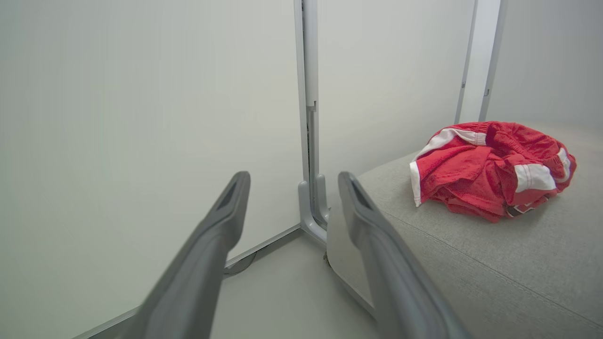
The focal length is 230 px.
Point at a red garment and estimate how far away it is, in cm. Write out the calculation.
Pixel: (491, 167)
Edges: (482, 217), (502, 122)
Span in the image = √((502 - 482)² + (217 - 122)²) = 97 px
True span ≈ 16.1 cm
Depth = focal length · true span / span in the image = 230 · 16.1 / 97 = 38.2 cm
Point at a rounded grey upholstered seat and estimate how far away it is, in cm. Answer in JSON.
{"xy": [514, 269], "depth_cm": 29.2}
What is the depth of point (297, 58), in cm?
65.6
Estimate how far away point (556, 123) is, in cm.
92.4
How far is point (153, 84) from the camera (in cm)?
46.7
